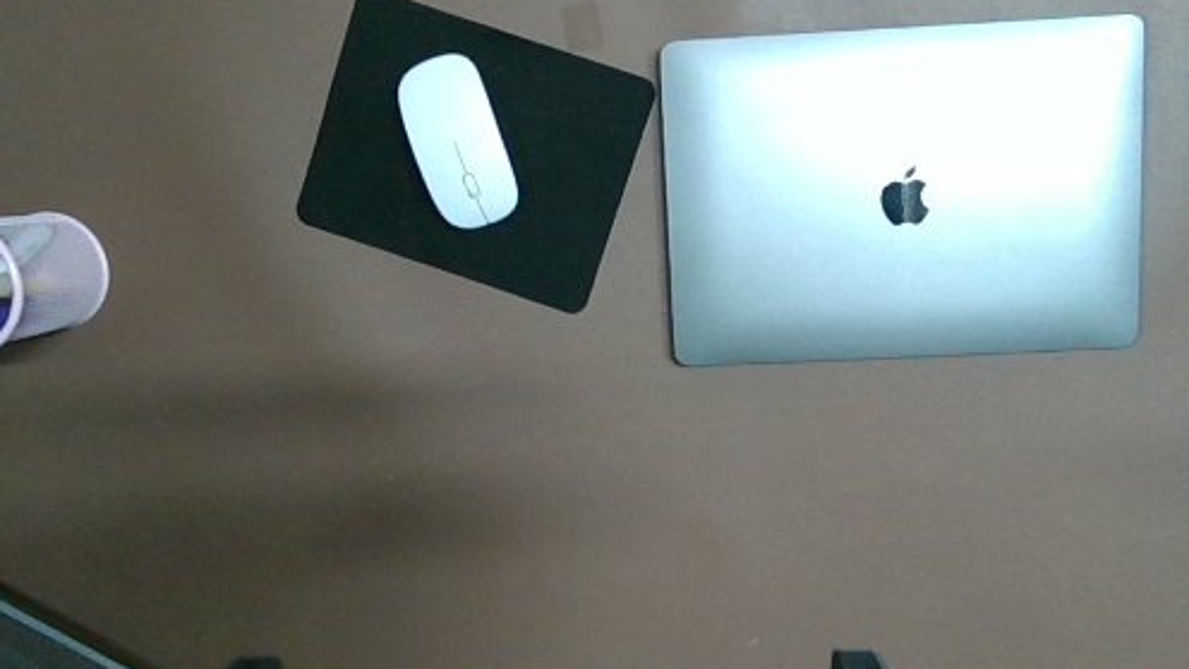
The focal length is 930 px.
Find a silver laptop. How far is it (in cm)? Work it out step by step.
Pixel: (892, 190)
Edge pixels: (667, 202), (1138, 180)
Size in pixels = sqrt((1138 - 667)^2 + (202 - 180)^2) = 472 px
Physical size: about 30.0 cm
Depth = focal length * physical size / size in pixels = 930 * 30.0 / 472 = 59.1 cm
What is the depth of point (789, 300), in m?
0.61
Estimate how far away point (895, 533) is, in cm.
63.5
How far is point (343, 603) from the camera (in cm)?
66.8
